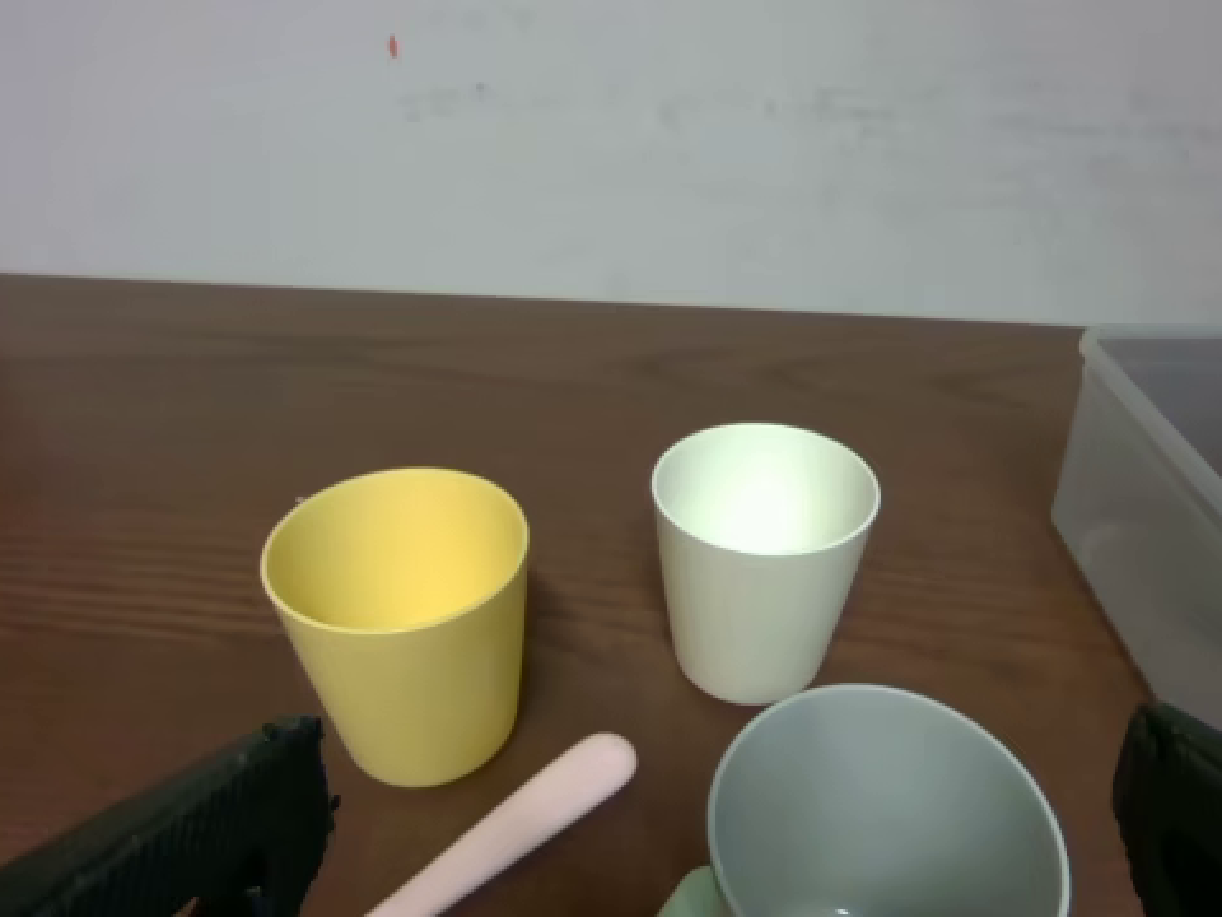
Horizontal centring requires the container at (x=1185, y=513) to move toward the left.
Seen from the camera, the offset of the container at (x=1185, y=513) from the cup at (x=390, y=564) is 27.3 centimeters to the right, 1.8 centimeters up and 0.2 centimeters back.
